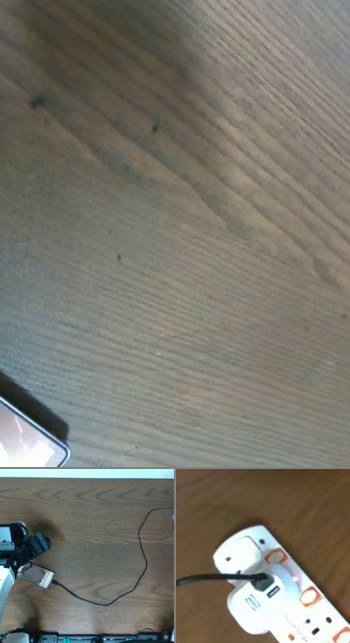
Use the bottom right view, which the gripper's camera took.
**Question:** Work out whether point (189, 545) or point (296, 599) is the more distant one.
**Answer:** Point (189, 545).

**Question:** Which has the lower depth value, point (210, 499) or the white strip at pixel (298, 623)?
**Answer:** The white strip at pixel (298, 623).

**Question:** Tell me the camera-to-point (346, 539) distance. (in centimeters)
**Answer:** Approx. 40.5 cm.

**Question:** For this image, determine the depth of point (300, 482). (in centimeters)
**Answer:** Approx. 43.2 cm.

